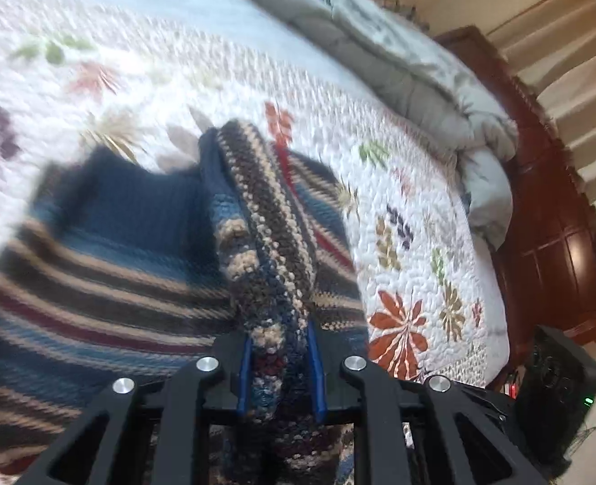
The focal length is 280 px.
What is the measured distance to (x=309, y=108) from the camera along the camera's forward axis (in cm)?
48.5

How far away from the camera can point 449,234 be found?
0.64 metres

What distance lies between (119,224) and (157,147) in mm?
116

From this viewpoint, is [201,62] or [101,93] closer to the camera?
[101,93]

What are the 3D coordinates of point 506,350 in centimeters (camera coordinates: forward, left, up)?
(73.1, -75.1, -38.5)

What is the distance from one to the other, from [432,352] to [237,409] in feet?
1.51

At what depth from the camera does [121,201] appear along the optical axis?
19.4 cm

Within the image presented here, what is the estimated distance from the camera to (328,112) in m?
0.52

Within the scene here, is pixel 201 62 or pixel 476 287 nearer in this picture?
pixel 201 62

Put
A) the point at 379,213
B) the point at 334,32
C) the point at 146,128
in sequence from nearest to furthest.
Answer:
the point at 146,128 < the point at 379,213 < the point at 334,32

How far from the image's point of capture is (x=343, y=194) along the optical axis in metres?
0.43

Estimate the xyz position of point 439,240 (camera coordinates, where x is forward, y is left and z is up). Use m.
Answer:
(0.588, -0.330, 0.004)

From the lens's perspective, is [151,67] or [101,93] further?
[151,67]

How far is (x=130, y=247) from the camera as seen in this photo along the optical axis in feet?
0.61

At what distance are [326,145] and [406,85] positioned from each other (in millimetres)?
468

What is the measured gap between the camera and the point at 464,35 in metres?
1.15

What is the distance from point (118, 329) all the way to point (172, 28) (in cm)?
51.4

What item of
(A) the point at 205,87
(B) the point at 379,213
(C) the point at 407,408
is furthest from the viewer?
(B) the point at 379,213

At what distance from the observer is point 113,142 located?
229mm

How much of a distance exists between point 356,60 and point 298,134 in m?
0.49

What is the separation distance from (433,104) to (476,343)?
2.252 feet

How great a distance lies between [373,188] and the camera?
19.31 inches

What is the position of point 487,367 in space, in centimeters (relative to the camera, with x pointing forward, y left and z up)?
(58.7, -53.6, -34.8)
